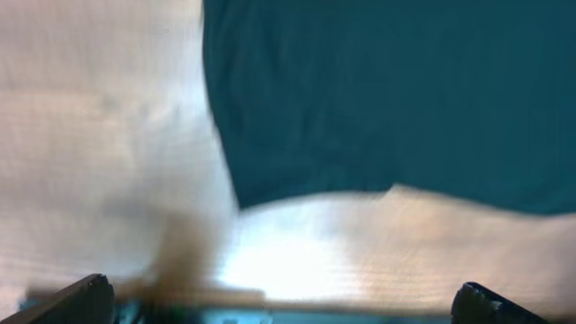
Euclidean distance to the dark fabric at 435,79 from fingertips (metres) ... 0.37
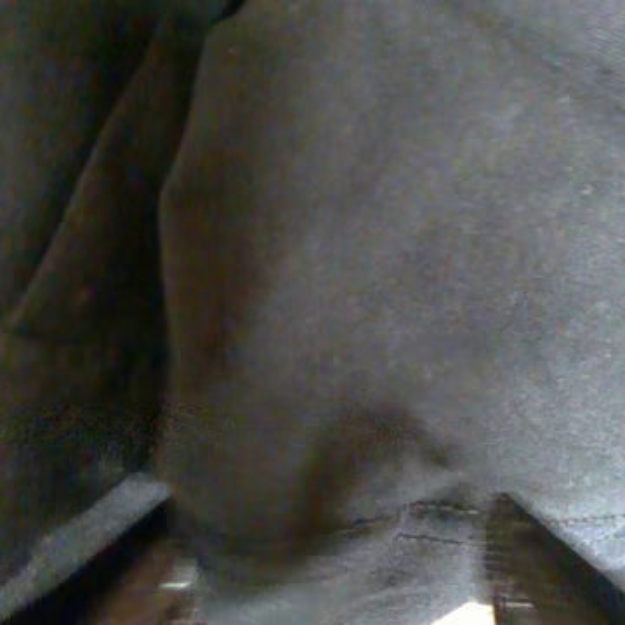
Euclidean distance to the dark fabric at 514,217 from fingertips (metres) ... 0.06
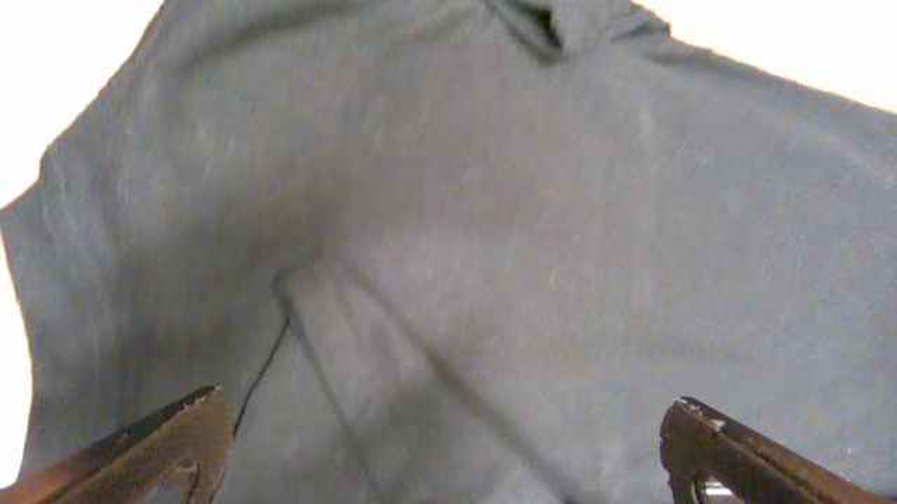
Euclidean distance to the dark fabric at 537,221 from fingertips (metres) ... 0.13
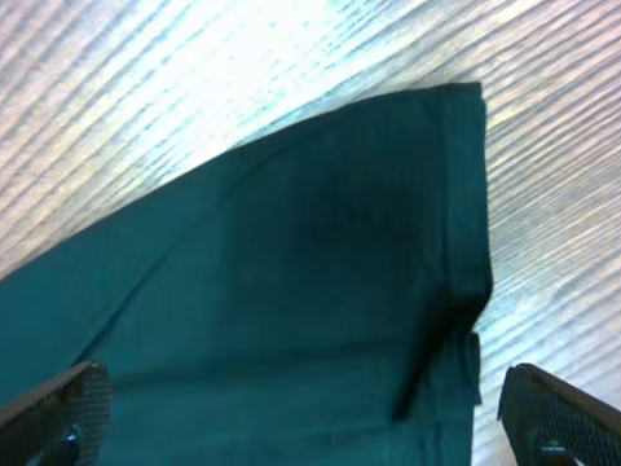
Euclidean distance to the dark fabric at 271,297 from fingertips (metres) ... 0.14
